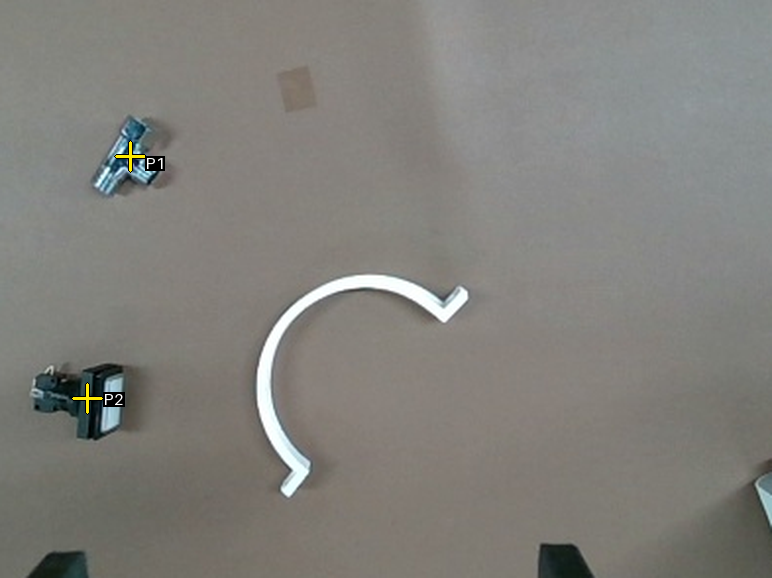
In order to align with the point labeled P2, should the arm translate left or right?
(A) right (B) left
(B) left
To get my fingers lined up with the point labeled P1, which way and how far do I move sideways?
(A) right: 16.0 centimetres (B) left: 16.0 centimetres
(B) left: 16.0 centimetres
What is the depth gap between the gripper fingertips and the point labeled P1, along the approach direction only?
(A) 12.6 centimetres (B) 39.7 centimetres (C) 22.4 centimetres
(B) 39.7 centimetres
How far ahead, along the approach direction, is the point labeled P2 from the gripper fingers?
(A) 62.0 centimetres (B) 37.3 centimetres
(B) 37.3 centimetres
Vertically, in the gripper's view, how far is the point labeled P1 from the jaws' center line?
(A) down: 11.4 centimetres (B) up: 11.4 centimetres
(B) up: 11.4 centimetres
